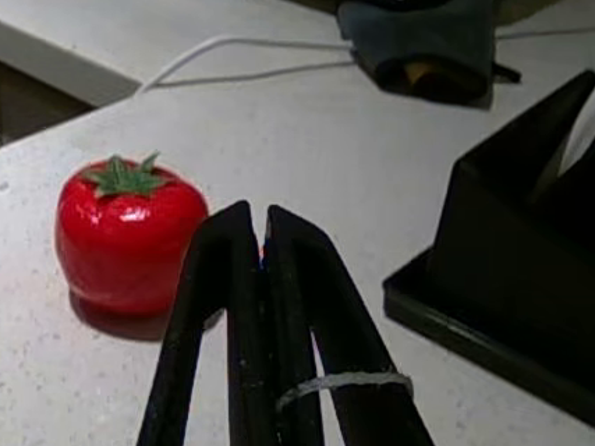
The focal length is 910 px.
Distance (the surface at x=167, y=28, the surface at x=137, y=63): 8.1 cm.
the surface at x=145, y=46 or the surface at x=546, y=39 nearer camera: The surface at x=145, y=46.
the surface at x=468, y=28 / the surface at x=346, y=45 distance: 9.5 cm.
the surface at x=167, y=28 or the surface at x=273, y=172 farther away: The surface at x=167, y=28.
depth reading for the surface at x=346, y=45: 74.7 cm.
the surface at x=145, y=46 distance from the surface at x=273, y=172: 21.6 cm.
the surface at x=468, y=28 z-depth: 73.8 cm.
